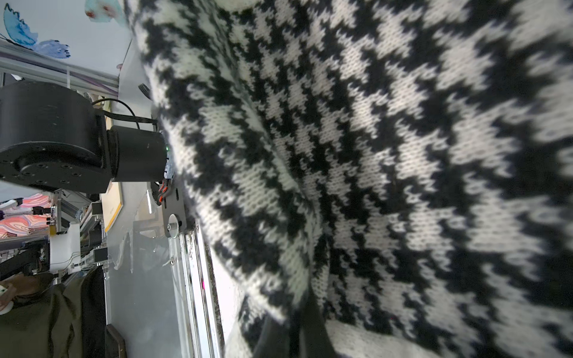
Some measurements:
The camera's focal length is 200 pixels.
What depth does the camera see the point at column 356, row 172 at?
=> Maybe 105 millimeters.
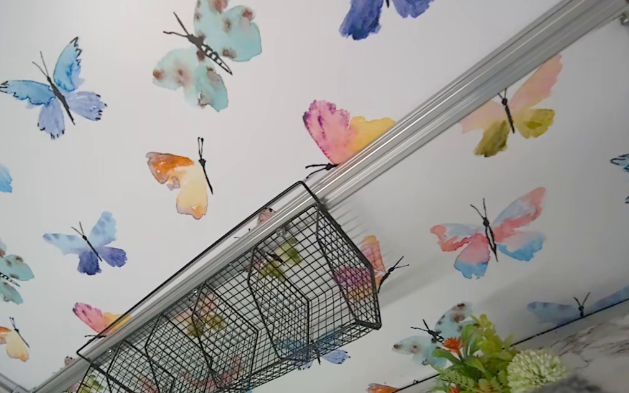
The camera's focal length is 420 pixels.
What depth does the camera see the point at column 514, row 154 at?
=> Maybe 562 millimeters.
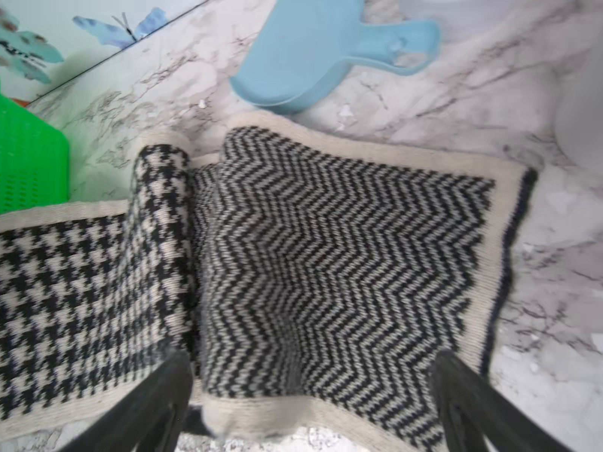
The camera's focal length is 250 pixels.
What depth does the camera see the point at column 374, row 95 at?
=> Maybe 222 millimeters.
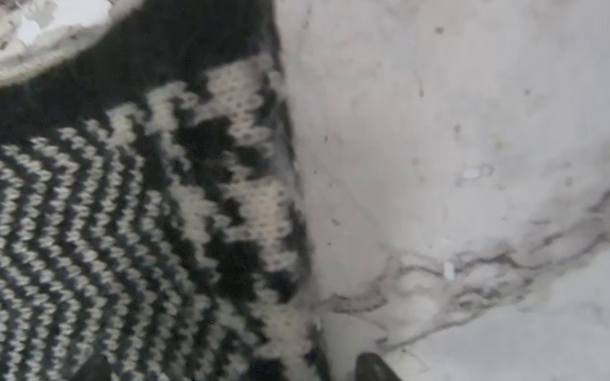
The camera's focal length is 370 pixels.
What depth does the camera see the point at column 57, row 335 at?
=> Maybe 107 millimeters.
